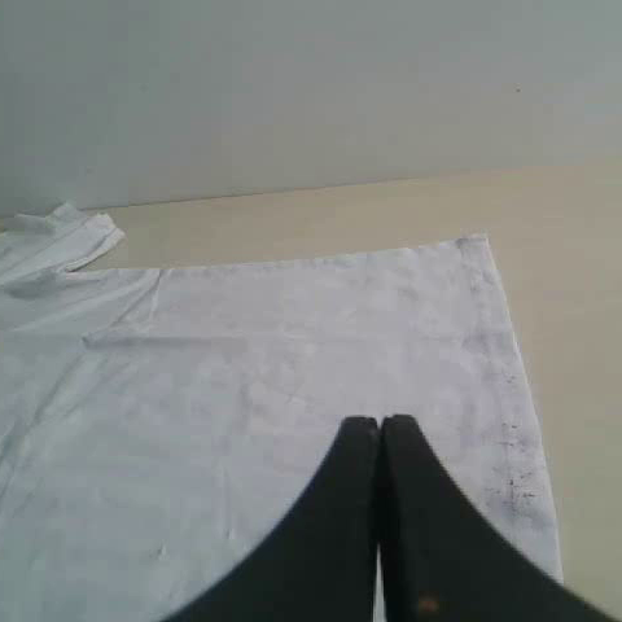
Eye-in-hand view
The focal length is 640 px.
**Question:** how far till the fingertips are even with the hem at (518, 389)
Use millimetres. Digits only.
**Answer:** 239

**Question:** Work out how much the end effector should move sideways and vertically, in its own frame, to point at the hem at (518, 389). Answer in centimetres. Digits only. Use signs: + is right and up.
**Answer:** 8.8, -11.9

